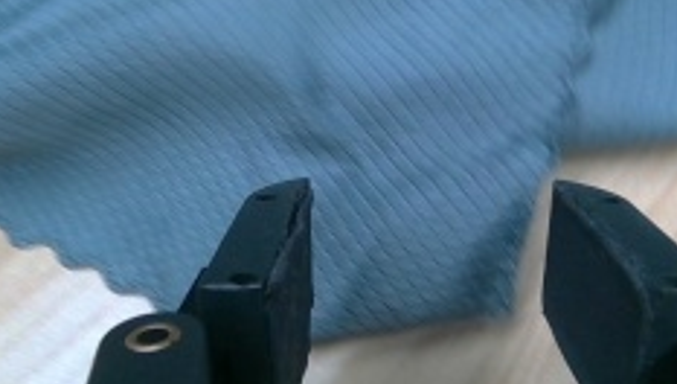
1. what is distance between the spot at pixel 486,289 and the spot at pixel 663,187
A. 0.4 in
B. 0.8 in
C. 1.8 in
C
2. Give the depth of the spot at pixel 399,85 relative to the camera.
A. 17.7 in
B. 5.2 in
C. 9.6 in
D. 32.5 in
B
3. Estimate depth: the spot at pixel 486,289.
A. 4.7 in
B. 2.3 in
A
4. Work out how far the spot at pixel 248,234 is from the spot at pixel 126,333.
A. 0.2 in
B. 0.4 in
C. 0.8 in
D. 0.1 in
C
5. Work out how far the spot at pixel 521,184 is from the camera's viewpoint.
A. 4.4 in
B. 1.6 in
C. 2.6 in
A
